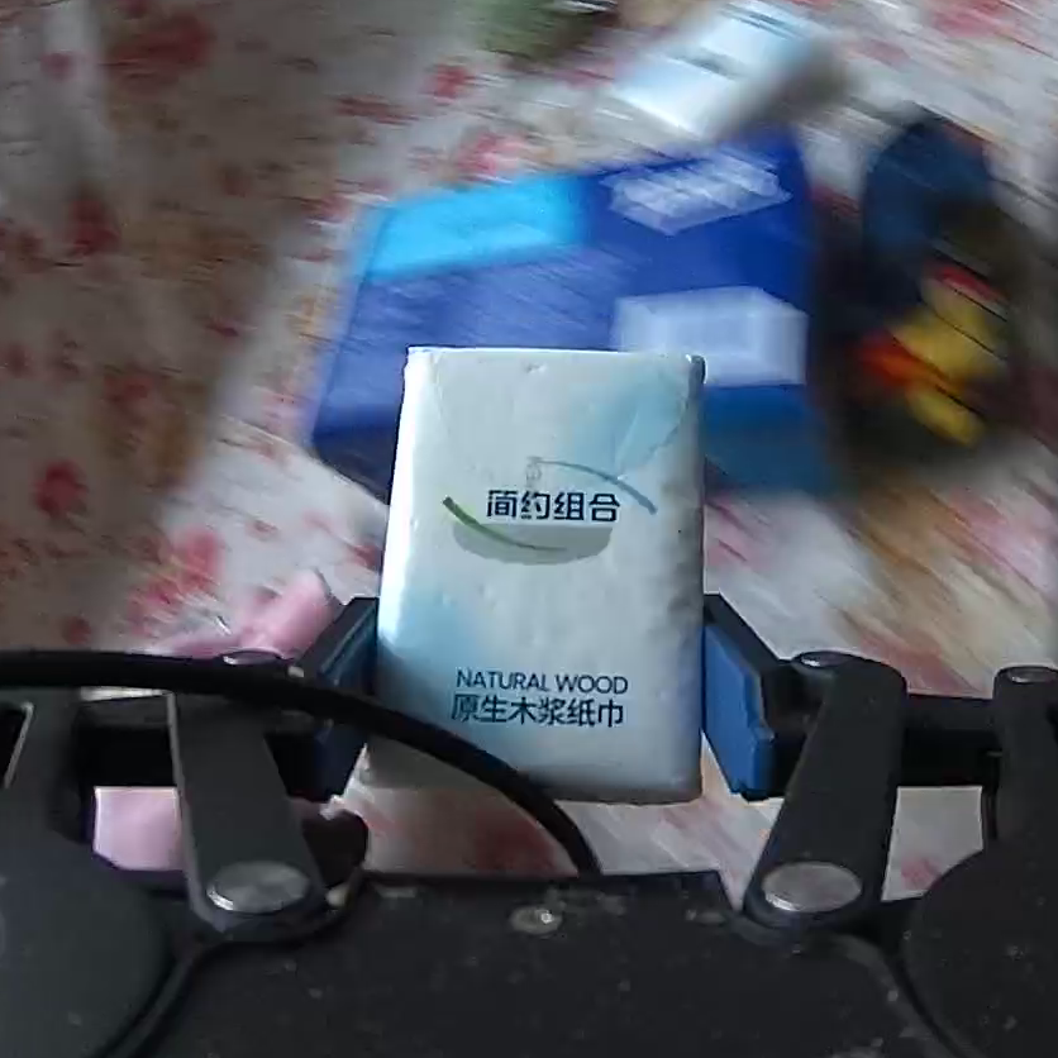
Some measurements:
Operator: For moving the tissue pack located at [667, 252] to the small white tissue packet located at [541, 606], state the direction in the image: up or down.
Robot: Down
Operator: To get the small white tissue packet over to the tissue pack, would it have to move closer to the camera or farther from the camera?
Robot: Farther
Operator: Is the width of the small white tissue packet small enough for fingers that open to 0.7 inches? (yes/no)
Robot: No
